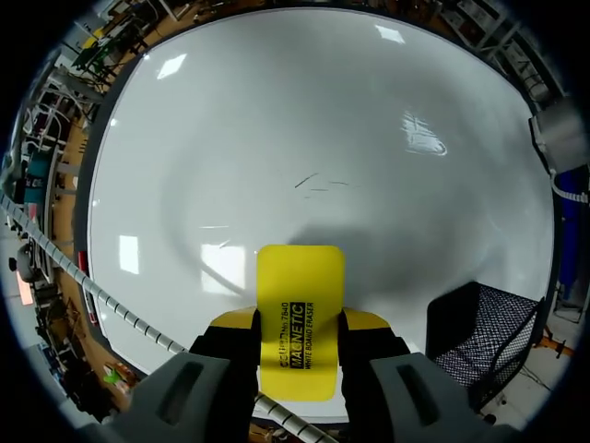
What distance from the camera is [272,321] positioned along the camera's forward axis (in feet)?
0.31

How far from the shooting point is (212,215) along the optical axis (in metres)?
0.15

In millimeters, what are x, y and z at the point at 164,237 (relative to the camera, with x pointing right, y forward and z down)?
(-133, 158, 12)

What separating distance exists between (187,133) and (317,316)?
0.20m

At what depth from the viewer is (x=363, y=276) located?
146 mm

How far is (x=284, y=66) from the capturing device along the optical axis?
0.15 meters

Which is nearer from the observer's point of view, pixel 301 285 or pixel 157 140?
pixel 301 285

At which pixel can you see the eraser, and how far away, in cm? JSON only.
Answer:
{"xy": [300, 281], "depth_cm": 9.9}

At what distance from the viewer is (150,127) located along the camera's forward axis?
0.17 metres

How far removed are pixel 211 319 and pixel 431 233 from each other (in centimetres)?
21.5

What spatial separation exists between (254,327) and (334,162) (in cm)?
13.0

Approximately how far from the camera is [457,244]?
0.460 feet

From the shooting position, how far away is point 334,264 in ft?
0.33

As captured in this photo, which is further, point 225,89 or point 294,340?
point 225,89

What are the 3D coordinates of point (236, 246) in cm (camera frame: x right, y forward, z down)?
(-5.2, 15.3, 1.7)

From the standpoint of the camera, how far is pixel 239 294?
152 millimetres

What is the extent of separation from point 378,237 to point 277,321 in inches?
3.93
